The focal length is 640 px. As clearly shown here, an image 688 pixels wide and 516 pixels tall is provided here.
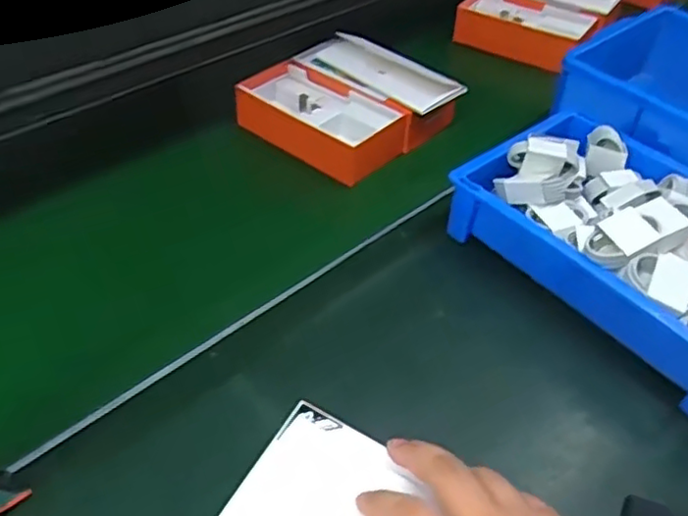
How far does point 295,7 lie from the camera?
1.09m

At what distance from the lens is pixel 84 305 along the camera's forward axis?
84.1 centimetres

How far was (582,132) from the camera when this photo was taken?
2.278 feet

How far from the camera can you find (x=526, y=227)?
22.35 inches

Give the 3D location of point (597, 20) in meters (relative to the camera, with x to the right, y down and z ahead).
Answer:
(0.368, -0.346, 0.929)

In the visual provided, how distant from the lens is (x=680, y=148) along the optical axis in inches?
27.51

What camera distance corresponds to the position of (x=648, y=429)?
51.4 centimetres

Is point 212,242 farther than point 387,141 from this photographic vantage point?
Yes

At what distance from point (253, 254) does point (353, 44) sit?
12.32 inches

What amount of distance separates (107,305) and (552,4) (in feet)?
2.55

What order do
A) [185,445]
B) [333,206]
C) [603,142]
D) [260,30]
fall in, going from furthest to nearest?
1. [260,30]
2. [333,206]
3. [603,142]
4. [185,445]

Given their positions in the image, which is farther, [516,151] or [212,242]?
[212,242]

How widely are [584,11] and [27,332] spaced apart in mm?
892

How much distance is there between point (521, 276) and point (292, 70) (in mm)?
391

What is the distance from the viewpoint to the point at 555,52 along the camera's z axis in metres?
0.90

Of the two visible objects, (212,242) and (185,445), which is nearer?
(185,445)

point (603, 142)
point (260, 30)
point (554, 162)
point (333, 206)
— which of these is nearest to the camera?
point (554, 162)

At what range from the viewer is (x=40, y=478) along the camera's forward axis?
44.4 cm

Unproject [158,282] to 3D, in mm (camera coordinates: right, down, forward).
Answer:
(-255, 33, 877)

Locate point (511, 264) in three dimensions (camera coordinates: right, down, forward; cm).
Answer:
(16.2, 0.6, 61.5)

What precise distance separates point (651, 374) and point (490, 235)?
18.5 centimetres

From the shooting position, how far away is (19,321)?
31.92 inches

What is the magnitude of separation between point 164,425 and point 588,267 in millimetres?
363
